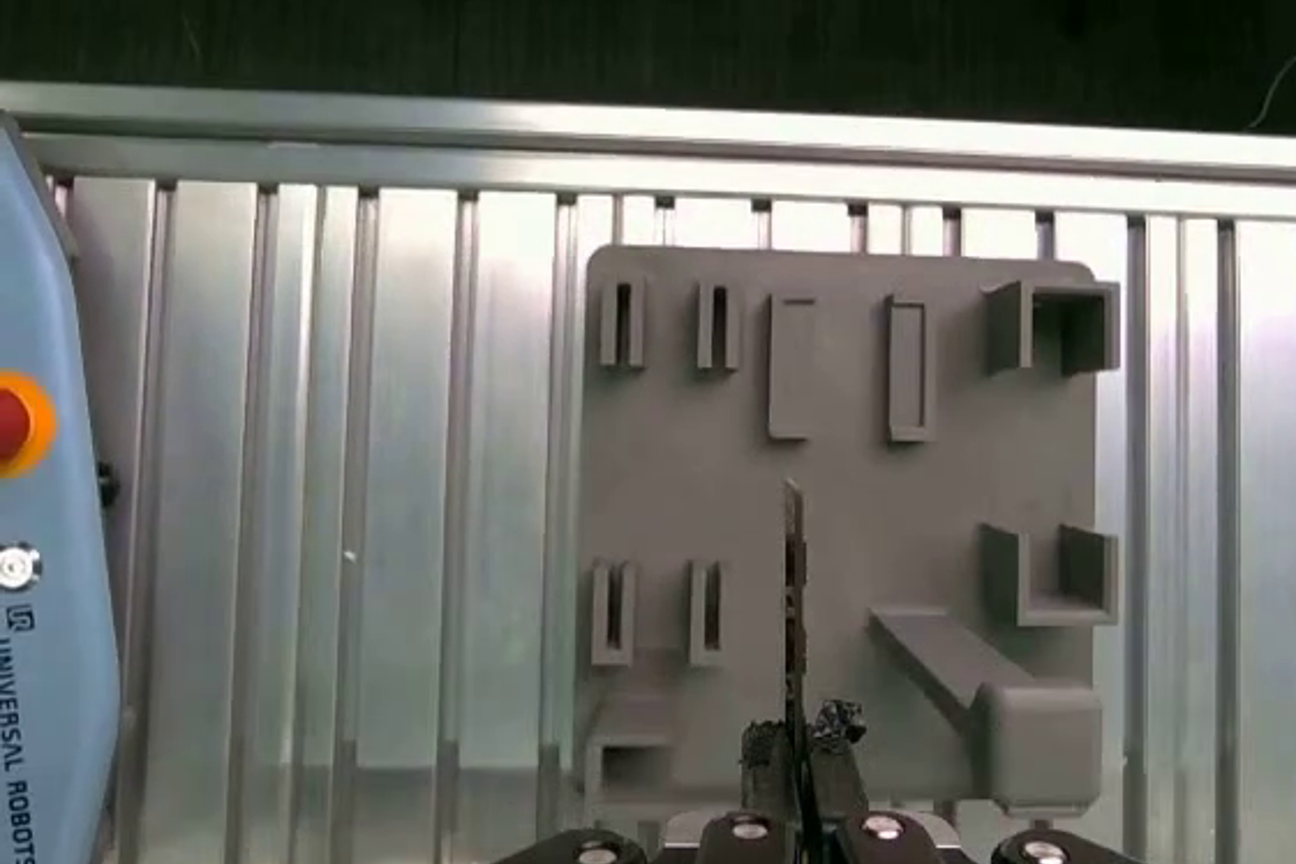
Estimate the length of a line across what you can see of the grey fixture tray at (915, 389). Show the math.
Physical size ~ 19.7 cm
Edges: (581, 532), (1093, 532)
Size in pixels = 1093 - 581 = 512 px
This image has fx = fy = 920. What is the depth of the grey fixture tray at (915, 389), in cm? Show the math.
Distance from the camera = focal length * physical size / size in pixels = 920 * 19.7 / 512 = 35.4 cm
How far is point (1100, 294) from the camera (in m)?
0.34
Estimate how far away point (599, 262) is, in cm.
36.2
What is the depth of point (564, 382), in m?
0.36
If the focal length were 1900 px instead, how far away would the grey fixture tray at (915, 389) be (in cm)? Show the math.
Distance from the camera = focal length * physical size / size in pixels = 1900 * 19.7 / 512 = 73.1 cm
